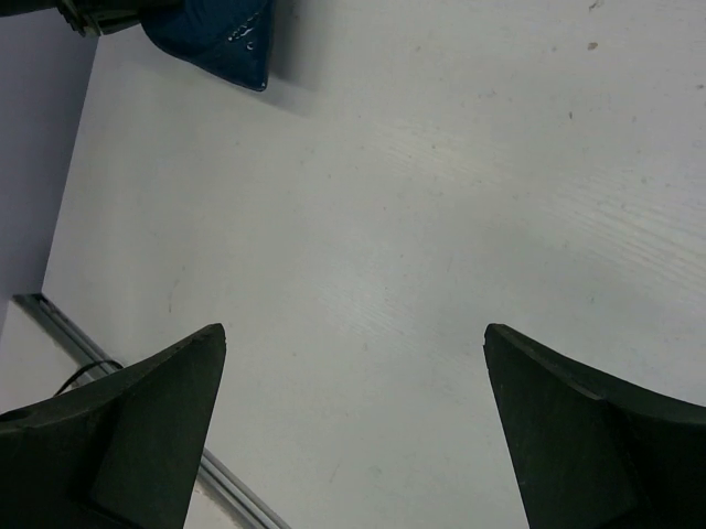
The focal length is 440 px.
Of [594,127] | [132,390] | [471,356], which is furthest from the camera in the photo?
[471,356]

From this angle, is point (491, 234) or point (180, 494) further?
point (491, 234)

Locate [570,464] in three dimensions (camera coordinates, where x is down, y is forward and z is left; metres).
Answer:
(0.041, 0.089, -0.044)

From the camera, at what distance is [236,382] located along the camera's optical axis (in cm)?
45.5

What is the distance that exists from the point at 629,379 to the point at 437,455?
155 millimetres

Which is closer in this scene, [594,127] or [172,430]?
[172,430]

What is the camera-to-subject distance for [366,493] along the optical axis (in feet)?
1.265

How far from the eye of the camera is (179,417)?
0.111 metres

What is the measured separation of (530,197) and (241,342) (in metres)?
0.309

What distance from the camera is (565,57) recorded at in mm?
300

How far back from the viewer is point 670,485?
0.201 feet

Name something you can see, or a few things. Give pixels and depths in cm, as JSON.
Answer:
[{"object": "blue plate", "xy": [215, 39], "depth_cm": 37.5}]

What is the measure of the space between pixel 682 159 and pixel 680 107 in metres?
0.033

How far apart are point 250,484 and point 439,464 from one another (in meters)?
0.215

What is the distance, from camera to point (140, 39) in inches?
20.13

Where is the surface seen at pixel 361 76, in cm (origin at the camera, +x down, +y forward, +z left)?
(-16.6, 37.4, -0.3)

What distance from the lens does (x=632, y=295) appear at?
0.936 ft

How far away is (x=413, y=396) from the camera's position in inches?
14.23
